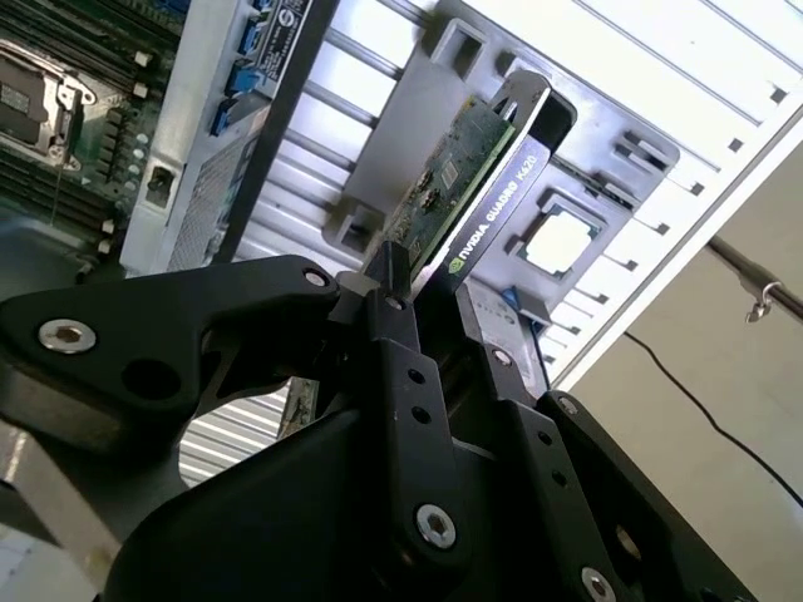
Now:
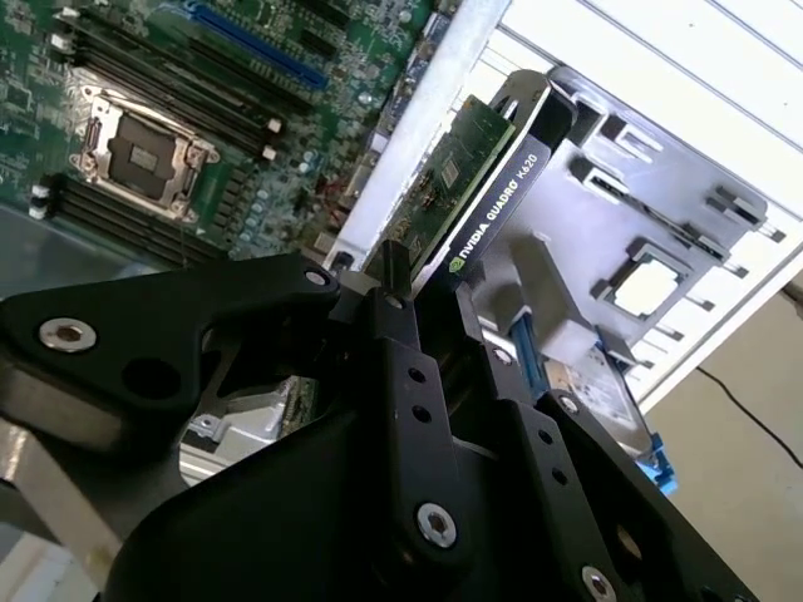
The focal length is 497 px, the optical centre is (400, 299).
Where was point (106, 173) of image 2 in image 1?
out of view
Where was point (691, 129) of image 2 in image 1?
[594, 68]
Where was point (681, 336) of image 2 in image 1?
[606, 299]
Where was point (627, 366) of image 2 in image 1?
[543, 327]
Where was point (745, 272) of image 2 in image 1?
[667, 228]
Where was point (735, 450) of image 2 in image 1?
[716, 443]
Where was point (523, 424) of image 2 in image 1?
on the gripper
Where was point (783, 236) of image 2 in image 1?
[702, 188]
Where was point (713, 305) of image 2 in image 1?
[636, 264]
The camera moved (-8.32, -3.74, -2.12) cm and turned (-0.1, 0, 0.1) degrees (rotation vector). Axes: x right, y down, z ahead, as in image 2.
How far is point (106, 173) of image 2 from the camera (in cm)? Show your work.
Match in image 1: out of view, so can't triangulate
Depth ~ 37.8 cm
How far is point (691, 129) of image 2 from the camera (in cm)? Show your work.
Match in image 1: (594, 68)
Lens distortion: small
Without the rotation = (594, 68) rotated by (0.1, 0, -0.1) degrees = (594, 67)
Parallax in x = 594 - 691 = -97 px
Pixels from centre = 594 - 400 = 194 px
Depth = (focal length * move right - pixels from centre * move ahead) / parallax = (497 * (-8.32) - 194 * (-2.12)) / (-97) = (-4135.04 - (-411.28)) / (-97) = -3723.76 / (-97) = 38.4 cm
